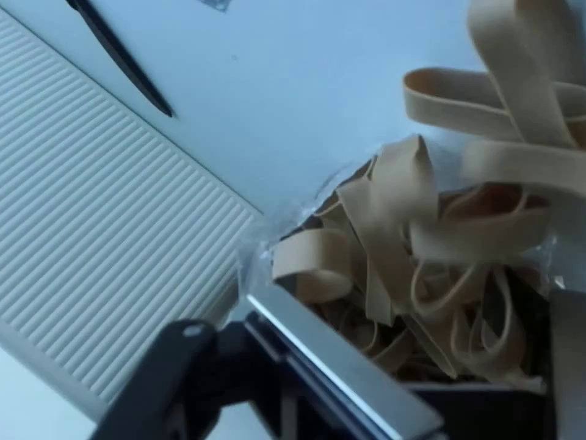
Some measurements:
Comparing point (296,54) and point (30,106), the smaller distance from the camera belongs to point (296,54).
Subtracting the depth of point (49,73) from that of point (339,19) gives -6.7 inches.
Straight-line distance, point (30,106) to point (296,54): 8.7 inches.
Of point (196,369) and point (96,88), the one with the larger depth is point (96,88).
